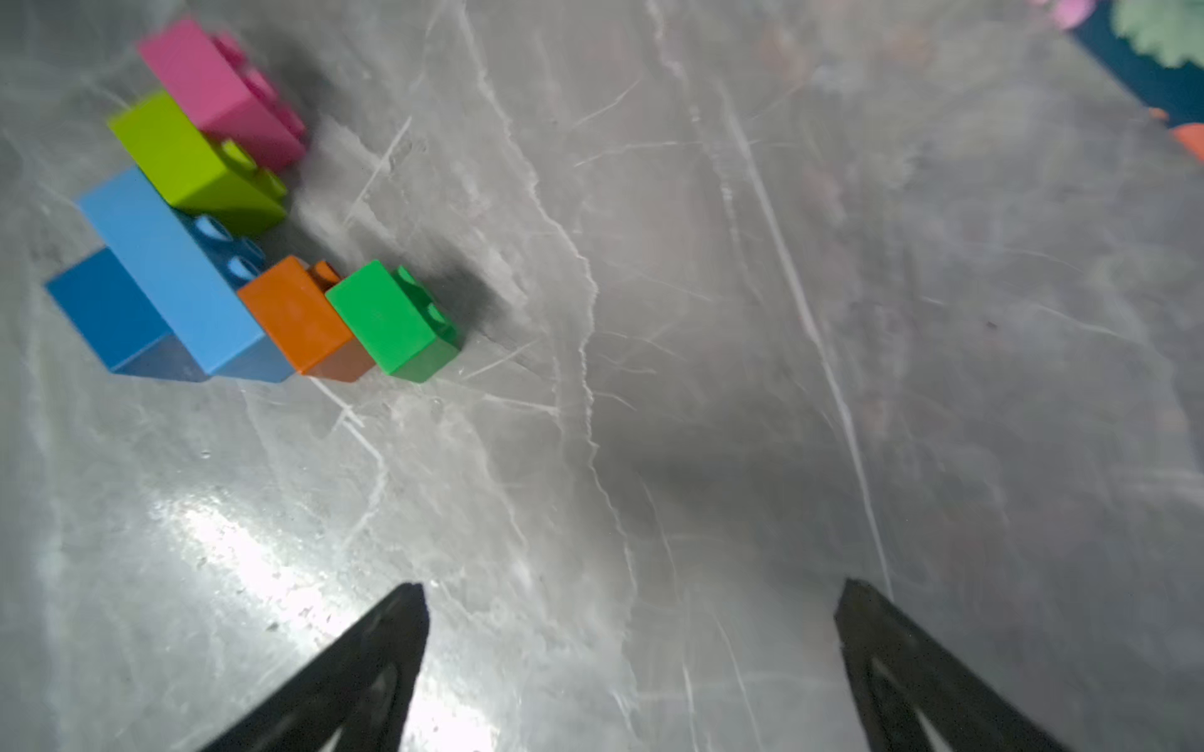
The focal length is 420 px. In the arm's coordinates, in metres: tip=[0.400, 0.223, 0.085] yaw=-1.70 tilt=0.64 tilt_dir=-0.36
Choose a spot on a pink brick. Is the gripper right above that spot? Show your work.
Pink brick: pixel (214, 86)
Where the gripper would land: (592, 533)
Offset right in the picture ≈ -0.129 m
Offset up in the picture ≈ 0.140 m
Picture right, in the arm's axes = (cos(yaw), sin(yaw)) = (cos(-1.70), sin(-1.70)) = (-0.129, -0.992)
Picture up, in the arm's axes = (-sin(yaw), cos(yaw)) = (0.992, -0.129)
Move = offset right * picture right + offset up * picture up = -0.129 * (-0.129, -0.992) + 0.140 * (0.992, -0.129) = (0.156, 0.110) m
New position = tip + move = (0.400, 0.223) + (0.156, 0.110) = (0.556, 0.333) m
Length of the move = sqrt(0.156^2 + 0.110^2) = 0.191 m
Lined up (within 0.02 m)? 0.191 >= 0.02, so no
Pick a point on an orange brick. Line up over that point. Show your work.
Orange brick: pixel (296, 318)
Where the gripper would land: (592, 533)
Offset right in the picture ≈ -0.098 m
Offset up in the picture ≈ 0.069 m
Picture right, in the arm's axes = (cos(yaw), sin(yaw)) = (cos(-1.70), sin(-1.70)) = (-0.129, -0.992)
Picture up, in the arm's axes = (-sin(yaw), cos(yaw)) = (0.992, -0.129)
Move = offset right * picture right + offset up * picture up = -0.098 * (-0.129, -0.992) + 0.069 * (0.992, -0.129) = (0.081, 0.088) m
New position = tip + move = (0.400, 0.223) + (0.081, 0.088) = (0.481, 0.311) m
Length of the move = sqrt(0.081^2 + 0.088^2) = 0.120 m
Lined up to begin with (within 0.02 m)? 0.120 >= 0.02, so no
